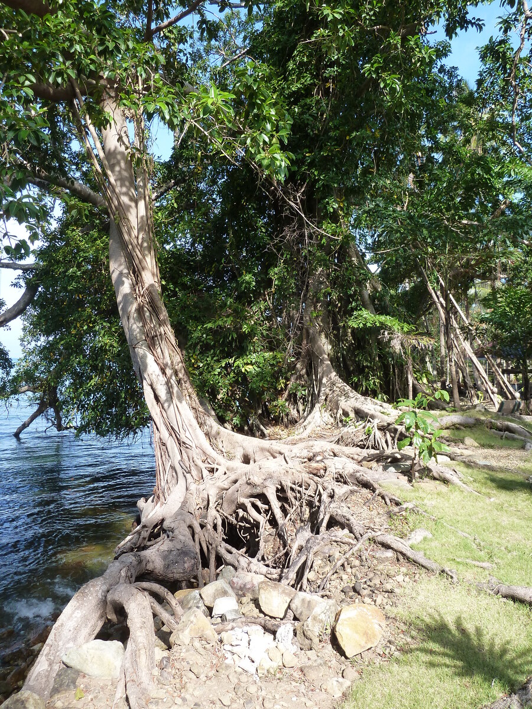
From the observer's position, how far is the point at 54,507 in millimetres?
9758

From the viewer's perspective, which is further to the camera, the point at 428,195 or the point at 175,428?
the point at 428,195

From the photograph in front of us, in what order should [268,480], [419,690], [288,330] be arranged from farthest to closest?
[288,330], [268,480], [419,690]

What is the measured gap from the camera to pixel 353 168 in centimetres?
880

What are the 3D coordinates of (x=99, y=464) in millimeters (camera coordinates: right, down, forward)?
(-5451, 3599, 14898)

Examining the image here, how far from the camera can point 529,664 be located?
9.57 ft

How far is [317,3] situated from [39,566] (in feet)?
32.7

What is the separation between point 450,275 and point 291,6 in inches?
269

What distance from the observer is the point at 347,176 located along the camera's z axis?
871cm

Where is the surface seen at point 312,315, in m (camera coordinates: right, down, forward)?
(0.95, -0.80, 9.30)

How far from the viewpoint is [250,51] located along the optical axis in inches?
389

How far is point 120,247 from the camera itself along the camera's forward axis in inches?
278

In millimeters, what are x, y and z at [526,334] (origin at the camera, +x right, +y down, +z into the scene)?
(6856, -537, 12016)

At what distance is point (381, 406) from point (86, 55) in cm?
661

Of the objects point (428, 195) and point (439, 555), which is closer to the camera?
point (439, 555)

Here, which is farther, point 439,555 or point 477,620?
point 439,555

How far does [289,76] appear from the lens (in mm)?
8930

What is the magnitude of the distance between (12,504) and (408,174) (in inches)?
462

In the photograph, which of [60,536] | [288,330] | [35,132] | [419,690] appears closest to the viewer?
[419,690]

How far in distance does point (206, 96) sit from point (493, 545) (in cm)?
556

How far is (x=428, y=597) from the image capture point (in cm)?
379

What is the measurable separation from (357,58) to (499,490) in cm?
761

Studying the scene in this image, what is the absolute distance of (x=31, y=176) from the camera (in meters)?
6.04
